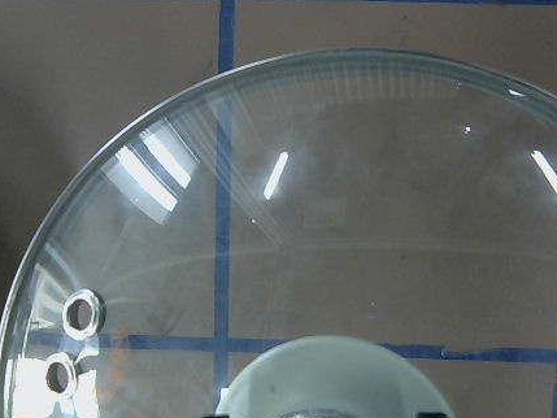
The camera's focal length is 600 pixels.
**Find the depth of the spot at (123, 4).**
approximately 395 mm

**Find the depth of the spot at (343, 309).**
approximately 372 mm

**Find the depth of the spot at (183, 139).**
approximately 219 mm

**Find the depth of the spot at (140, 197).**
approximately 225 mm

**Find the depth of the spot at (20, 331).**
approximately 210 mm

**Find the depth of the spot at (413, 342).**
approximately 412 mm

